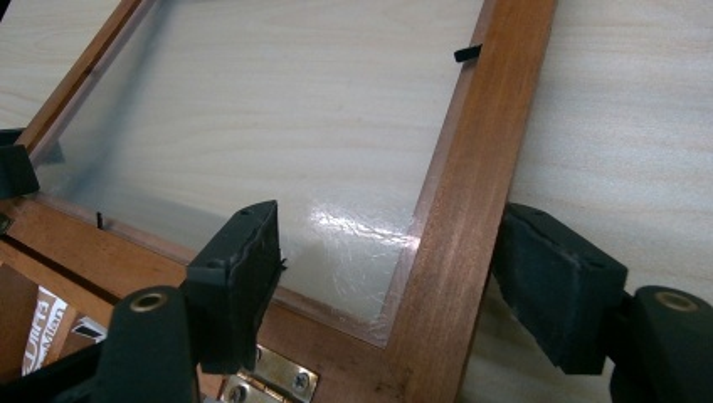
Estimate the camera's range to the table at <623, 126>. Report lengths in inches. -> 4.6 inches
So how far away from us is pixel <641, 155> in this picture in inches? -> 4.5 inches
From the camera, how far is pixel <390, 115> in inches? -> 6.1 inches
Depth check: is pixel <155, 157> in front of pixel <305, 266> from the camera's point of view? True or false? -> false
